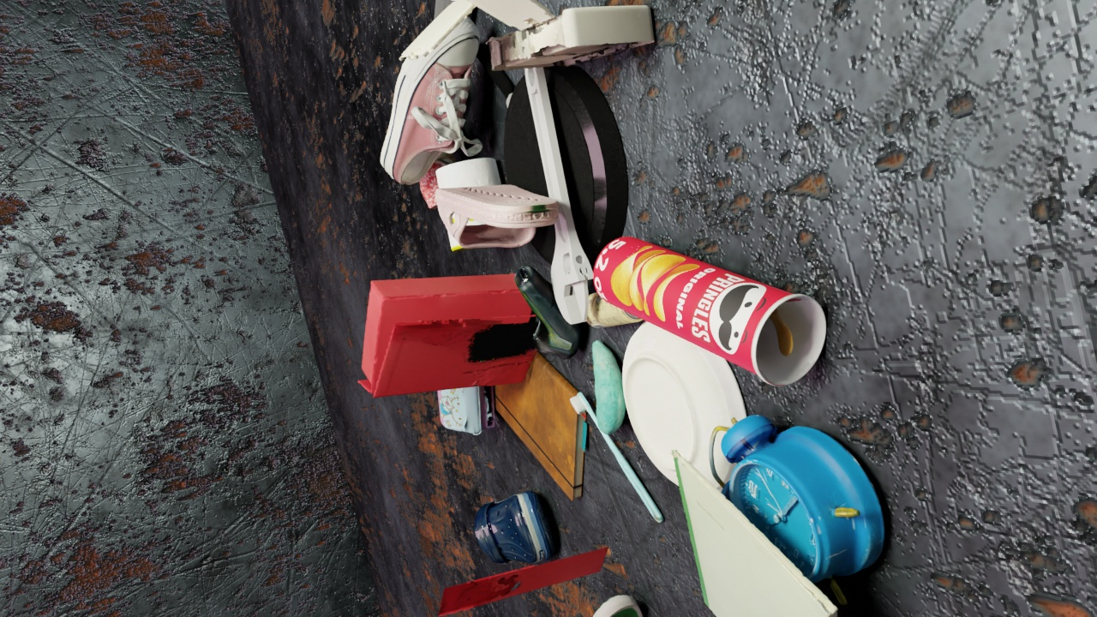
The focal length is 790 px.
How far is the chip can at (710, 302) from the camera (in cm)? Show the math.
Opposite edges: (604, 248), (820, 355)
Actual size across the line of sight ≈ 20.1 cm
Apparent size = sqrt((820 - 604)^2 + (355 - 248)^2) = 241 px
Depth = focal length * actual size / apparent size = 790 * 20.1 / 241 = 65.9 cm
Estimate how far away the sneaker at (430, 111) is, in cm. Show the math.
Opposite edges: (469, 18), (400, 183)
Actual size across the line of sight ≈ 22.0 cm
Apparent size = sqrt((469 - 400)^2 + (183 - 18)^2) = 179 px
Depth = focal length * actual size / apparent size = 790 * 22.0 / 179 = 97.1 cm
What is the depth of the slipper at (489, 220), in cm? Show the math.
Opposite edges: (439, 214), (558, 212)
Actual size across the line of sight ≈ 13.0 cm
Apparent size = sqrt((558 - 439)^2 + (214 - 212)^2) = 119 px
Depth = focal length * actual size / apparent size = 790 * 13.0 / 119 = 86.3 cm
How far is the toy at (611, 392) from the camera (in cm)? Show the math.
Opposite edges: (599, 340), (611, 434)
Actual size across the line of sight ≈ 10.5 cm
Apparent size = sqrt((611 - 599)^2 + (434 - 340)^2) = 95 px
Depth = focal length * actual size / apparent size = 790 * 10.5 / 95 = 87.3 cm
